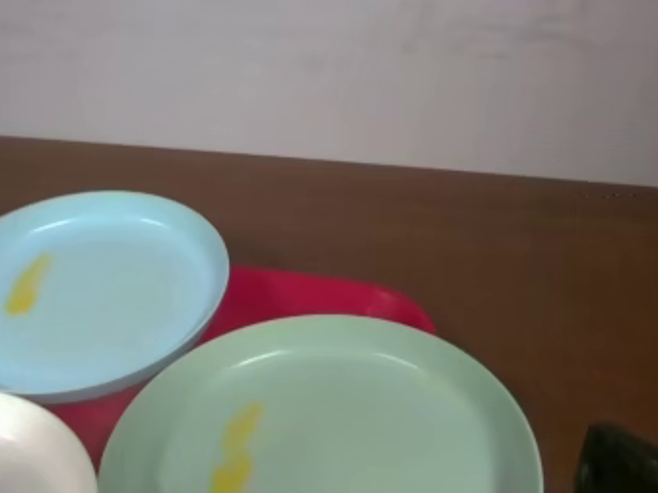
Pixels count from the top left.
Measure how much further back the point at <525, 305> is relative to the point at <596, 433>. I need it in m. No need to be exact. Reply in plain English. -> The range offset of the point at <525, 305> beyond the point at <596, 433> is 0.34 meters.
If I'm looking through this camera, how far away is the point at <365, 61>, in m? No need to be exact. Reply in plain English. -> The camera sees the point at <365, 61> at a depth of 0.58 meters.
Tell me the distance from the viewpoint to the point at <519, 179>. I need it in m. No need to be exact. Reply in plain English. -> Looking through the camera, the point at <519, 179> is about 0.62 meters away.
how far away is the point at <311, 429> from the camera in this shot
I need it in m. No need to be exact. Reply in plain English. -> Relative to the camera, the point at <311, 429> sits at a depth of 0.31 meters.
What is the depth value of the point at <167, 189>, in m? No need to be exact. Reply in plain English. -> The depth of the point at <167, 189> is 0.56 meters.
